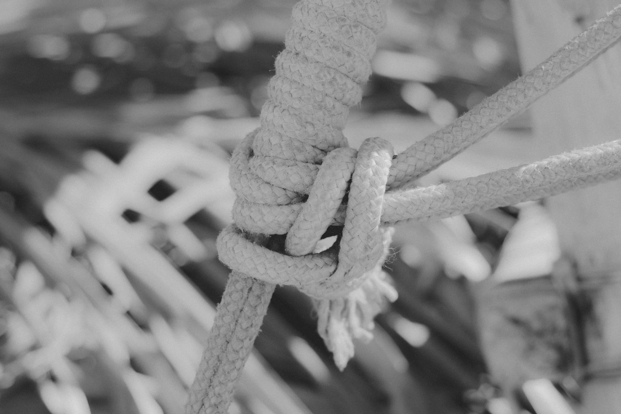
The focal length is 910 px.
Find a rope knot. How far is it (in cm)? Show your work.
Position in the image: (305, 226)
Opposite edges: (254, 133), (364, 338)
Size in the image = √((364 − 254)² + (338 − 133)²) = 233 px
Actual size ≈ 7.0 cm
Distance = focal length × actual size ÷ size in the image = 910 × 7.0 ÷ 233 = 27.3 cm
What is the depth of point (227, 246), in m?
0.279
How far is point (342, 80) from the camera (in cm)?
28.2
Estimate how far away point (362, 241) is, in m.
0.269
